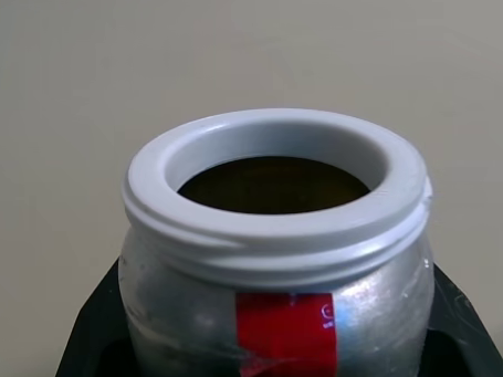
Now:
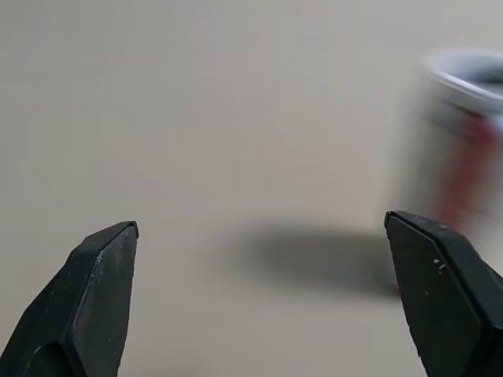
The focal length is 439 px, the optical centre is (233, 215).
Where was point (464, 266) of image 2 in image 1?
on the gripper
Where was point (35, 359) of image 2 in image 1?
on the gripper
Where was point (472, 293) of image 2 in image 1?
on the gripper
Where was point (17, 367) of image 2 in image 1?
on the gripper
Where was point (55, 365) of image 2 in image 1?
on the gripper
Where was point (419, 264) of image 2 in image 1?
on the gripper
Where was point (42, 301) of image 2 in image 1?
on the gripper
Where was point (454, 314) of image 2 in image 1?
on the gripper
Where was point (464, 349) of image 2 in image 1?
on the gripper
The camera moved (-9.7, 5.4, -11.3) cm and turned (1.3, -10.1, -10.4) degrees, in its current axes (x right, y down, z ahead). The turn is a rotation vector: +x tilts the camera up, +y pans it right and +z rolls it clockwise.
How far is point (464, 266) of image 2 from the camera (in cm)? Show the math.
In image 1: it moves with the camera, so can't triangulate
Estimated depth ≈ 8.6 cm
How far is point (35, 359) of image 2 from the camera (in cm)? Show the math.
In image 1: it moves with the camera, so can't triangulate
Estimated depth ≈ 7.3 cm
